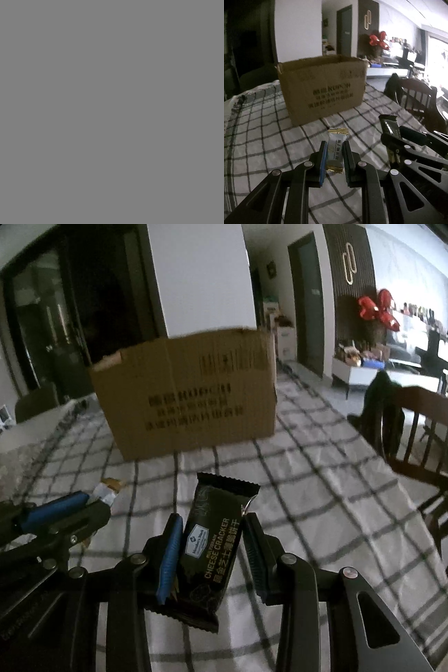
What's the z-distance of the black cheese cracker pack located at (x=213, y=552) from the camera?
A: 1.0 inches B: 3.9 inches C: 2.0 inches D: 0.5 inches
B
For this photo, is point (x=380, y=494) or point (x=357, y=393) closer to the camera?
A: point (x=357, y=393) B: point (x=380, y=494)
B
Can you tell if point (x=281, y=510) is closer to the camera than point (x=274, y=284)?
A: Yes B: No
A
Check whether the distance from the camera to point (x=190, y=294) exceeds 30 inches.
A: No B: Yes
B
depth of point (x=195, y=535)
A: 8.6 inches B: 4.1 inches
B
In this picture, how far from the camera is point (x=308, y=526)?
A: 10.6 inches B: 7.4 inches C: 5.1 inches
B
